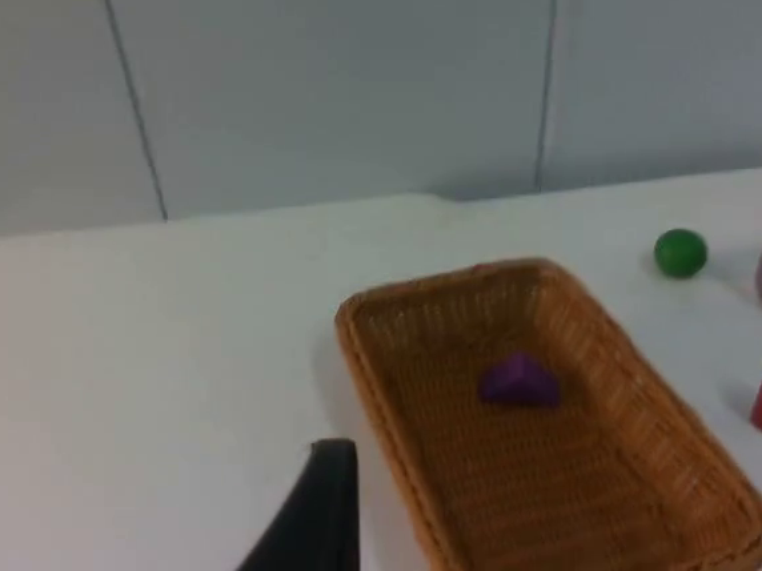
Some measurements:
**Question:** At a 2 inches opening, is the purple block located at 518,381 narrow enough for the gripper fingers?
**Answer:** Yes

**Question:** In this wrist photo, which way must the purple block located at 518,381 be shifted sideways to sit at the horizontal centre?
**Answer:** Left

**Question:** Which vertical direction in the image is the basket located at 613,481 from the purple block located at 518,381? Answer up or down.
**Answer:** Down

**Question:** In which direction, left or right, would the basket located at 613,481 need to slide to be horizontally centred in this wrist-camera image?
**Answer:** Left

